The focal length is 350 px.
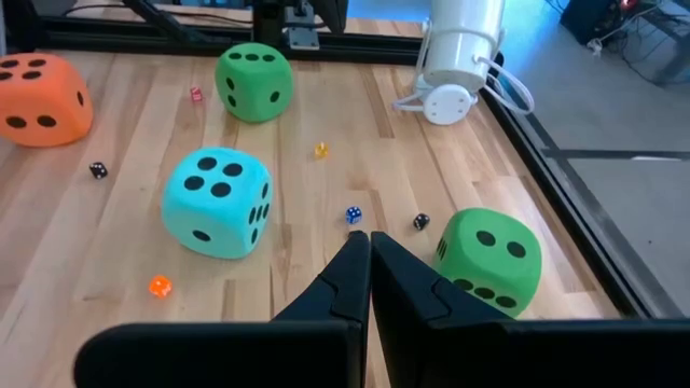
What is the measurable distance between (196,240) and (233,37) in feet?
1.379

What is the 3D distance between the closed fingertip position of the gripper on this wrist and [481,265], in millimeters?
213

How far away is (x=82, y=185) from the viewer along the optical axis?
0.386 meters

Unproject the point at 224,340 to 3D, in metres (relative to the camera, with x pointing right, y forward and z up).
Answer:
(-0.012, 0.035, -0.015)

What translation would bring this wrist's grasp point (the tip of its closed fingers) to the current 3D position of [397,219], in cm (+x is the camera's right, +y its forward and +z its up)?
(5.2, 30.3, -1.2)

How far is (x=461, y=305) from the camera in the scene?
6.3 cm

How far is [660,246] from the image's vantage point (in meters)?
1.641

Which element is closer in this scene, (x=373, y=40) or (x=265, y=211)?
(x=265, y=211)

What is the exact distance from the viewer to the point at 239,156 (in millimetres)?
337

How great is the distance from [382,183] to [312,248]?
0.130 metres

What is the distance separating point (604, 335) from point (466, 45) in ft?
1.694

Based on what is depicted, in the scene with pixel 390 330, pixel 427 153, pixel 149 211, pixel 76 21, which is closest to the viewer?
pixel 390 330

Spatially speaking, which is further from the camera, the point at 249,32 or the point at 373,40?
the point at 373,40

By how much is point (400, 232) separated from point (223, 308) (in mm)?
201

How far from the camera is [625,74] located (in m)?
2.790

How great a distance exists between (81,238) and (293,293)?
0.718 feet

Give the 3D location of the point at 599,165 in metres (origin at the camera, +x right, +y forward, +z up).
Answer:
(1.461, 1.985, 0.159)

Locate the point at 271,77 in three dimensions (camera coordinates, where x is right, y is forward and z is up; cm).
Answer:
(-9.3, 45.2, 14.9)

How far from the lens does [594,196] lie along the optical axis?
1811mm

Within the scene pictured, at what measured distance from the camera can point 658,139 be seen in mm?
2235

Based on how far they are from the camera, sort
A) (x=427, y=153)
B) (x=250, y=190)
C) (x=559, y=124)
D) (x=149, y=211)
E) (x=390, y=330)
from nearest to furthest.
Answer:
(x=390, y=330) < (x=250, y=190) < (x=149, y=211) < (x=427, y=153) < (x=559, y=124)

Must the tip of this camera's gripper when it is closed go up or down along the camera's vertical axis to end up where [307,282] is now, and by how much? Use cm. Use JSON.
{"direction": "down", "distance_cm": 7.0}

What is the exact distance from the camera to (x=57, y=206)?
36.6cm

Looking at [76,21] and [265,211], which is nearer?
[265,211]

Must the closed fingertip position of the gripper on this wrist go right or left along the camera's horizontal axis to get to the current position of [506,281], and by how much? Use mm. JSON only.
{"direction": "right", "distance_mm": 122}

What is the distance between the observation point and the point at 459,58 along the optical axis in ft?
1.585

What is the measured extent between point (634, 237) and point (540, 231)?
5.548 ft
